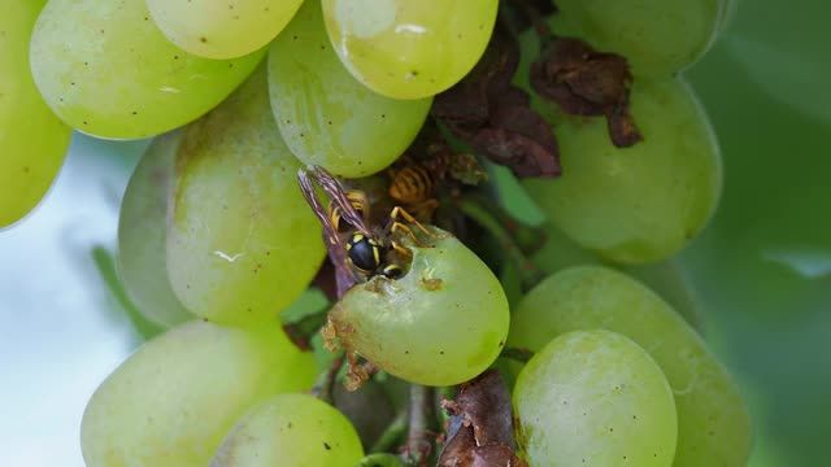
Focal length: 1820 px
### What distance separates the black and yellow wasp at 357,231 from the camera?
Looks like 7.1 inches.

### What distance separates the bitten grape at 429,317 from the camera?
Looks like 6.9 inches.

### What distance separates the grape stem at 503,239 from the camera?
Looks like 8.7 inches.

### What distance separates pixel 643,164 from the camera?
Looks like 8.4 inches.

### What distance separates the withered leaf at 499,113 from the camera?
Looks like 7.9 inches.

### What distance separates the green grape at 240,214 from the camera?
Looks like 7.9 inches.

